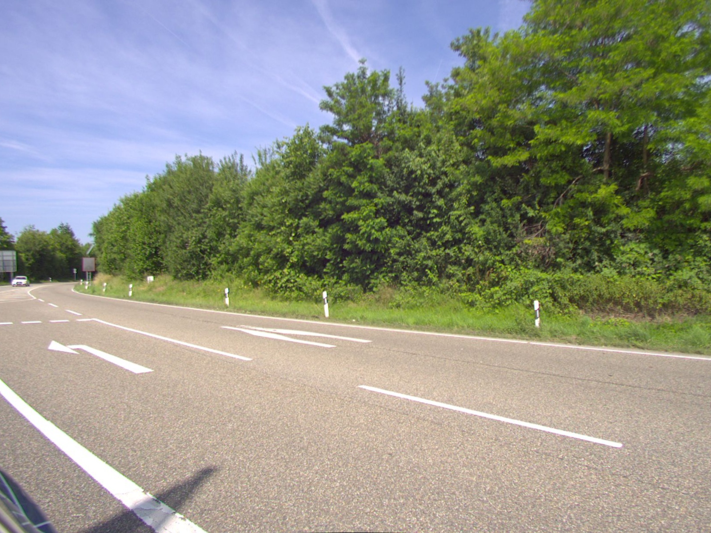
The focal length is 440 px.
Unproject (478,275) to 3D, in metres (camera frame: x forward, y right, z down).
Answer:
(15.69, 4.36, 0.29)

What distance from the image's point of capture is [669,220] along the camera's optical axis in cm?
1383

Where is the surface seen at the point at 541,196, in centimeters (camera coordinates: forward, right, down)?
(1476, 621, -227)

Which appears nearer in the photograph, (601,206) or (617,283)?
(617,283)

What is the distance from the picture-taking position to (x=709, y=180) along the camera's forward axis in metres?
11.2

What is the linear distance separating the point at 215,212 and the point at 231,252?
2.88 metres

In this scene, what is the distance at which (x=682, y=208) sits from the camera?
45.7 feet

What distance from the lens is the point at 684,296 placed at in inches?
473

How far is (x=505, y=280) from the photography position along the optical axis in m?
15.3

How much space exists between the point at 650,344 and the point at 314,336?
7882 mm

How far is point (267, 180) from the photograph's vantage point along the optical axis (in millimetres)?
26377

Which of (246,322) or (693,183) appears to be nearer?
(693,183)

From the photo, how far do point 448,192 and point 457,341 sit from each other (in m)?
7.55

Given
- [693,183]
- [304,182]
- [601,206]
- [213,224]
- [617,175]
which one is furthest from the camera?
[213,224]

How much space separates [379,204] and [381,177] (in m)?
1.53

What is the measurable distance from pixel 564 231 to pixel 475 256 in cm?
292

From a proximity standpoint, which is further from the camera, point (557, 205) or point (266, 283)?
point (266, 283)

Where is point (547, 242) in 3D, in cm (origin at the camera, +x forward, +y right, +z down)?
(1448, 629, -77)

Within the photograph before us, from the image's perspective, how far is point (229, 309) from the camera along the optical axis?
20964 millimetres

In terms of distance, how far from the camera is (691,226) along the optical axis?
13.6 meters

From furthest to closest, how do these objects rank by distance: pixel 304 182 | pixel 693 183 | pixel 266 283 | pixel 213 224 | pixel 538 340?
pixel 213 224 > pixel 266 283 > pixel 304 182 > pixel 693 183 > pixel 538 340

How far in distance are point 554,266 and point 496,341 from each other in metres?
5.29

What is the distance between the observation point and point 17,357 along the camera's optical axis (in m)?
8.05
